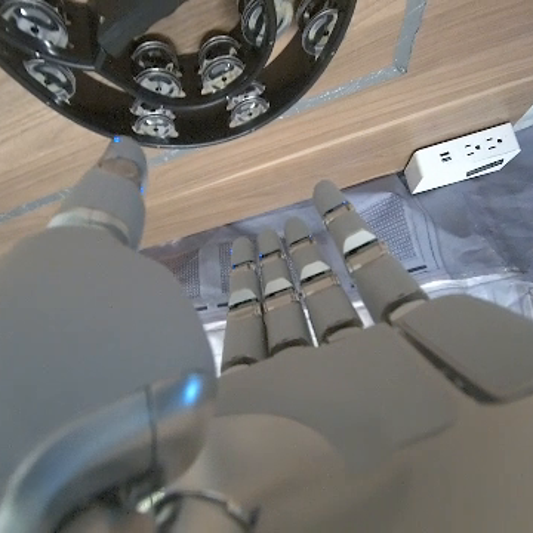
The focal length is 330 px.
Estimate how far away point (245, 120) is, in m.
0.31
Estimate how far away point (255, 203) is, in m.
0.60
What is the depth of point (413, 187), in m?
0.57
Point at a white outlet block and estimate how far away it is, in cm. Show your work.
Pixel: (473, 156)
Edges: (455, 140), (467, 178)
Size in the image = √((467 - 455)² + (178 - 140)²) = 40 px
True size ≈ 6.5 cm
Depth = focal length × true size / size in the image = 330 × 6.5 / 40 = 53.6 cm
